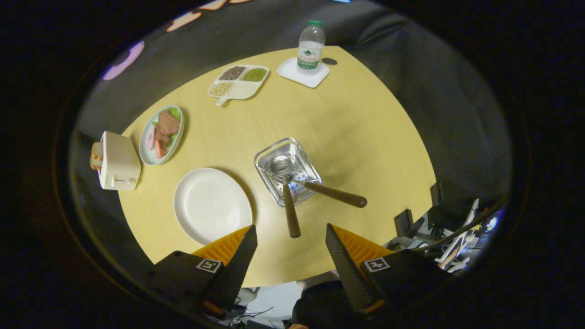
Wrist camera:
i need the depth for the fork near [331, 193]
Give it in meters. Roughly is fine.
0.16m
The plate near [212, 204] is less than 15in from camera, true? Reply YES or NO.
YES
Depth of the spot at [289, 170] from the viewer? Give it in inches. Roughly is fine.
12in
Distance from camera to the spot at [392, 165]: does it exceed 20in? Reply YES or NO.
NO
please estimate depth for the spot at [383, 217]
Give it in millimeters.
288mm
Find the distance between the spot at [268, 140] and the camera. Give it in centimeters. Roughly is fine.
32cm
